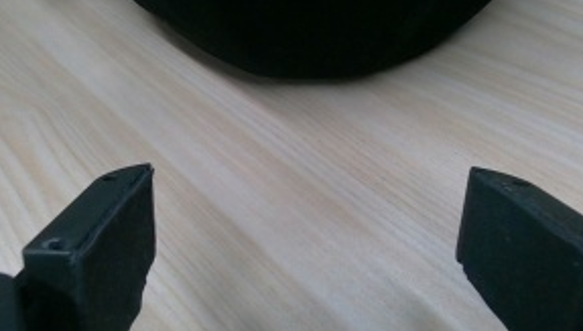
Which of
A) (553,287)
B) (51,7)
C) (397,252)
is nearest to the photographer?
(553,287)

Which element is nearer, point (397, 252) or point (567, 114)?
point (397, 252)

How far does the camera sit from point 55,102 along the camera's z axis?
184 millimetres

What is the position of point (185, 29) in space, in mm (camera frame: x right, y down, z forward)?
(-43, -55, 174)

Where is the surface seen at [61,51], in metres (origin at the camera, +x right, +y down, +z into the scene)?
(-0.111, -0.055, 0.206)

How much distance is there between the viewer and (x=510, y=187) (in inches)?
3.32

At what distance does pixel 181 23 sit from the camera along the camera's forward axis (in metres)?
0.170

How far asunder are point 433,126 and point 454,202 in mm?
31

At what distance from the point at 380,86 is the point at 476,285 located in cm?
9.9

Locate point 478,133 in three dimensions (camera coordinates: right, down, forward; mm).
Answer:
(65, -11, 158)

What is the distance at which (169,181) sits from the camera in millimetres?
154

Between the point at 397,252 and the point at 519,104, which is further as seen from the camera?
the point at 519,104

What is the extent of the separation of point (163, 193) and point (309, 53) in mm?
73

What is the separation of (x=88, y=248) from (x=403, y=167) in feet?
0.367

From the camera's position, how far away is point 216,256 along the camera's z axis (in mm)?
136

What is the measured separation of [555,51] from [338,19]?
93mm

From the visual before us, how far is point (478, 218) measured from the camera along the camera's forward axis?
91 mm

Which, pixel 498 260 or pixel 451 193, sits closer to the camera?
pixel 498 260

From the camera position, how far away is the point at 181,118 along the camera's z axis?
172 millimetres

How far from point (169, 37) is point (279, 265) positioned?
5.01 inches

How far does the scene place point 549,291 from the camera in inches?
2.86

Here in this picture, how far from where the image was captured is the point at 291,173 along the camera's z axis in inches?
6.00

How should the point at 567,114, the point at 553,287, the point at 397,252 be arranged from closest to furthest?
the point at 553,287 → the point at 397,252 → the point at 567,114
